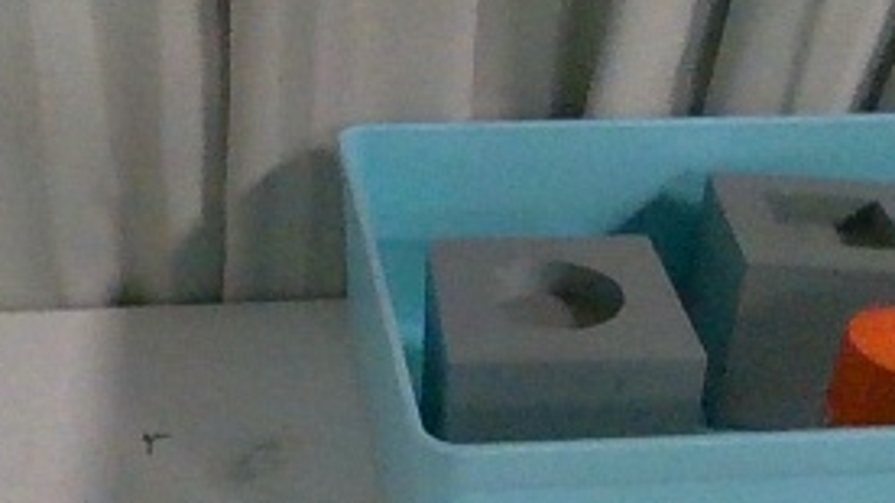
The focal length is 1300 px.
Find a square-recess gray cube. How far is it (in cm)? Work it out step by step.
Position in the image: (562, 339)
Edge pixels: (426, 339), (698, 339)
Size in pixels = 698 − 426 = 272 px
Physical size ≈ 9.5 cm
Depth = focal length × physical size / size in pixels = 1300 × 9.5 / 272 = 45.4 cm
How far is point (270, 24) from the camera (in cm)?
54.9
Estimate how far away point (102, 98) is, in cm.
57.5
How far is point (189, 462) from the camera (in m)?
0.536
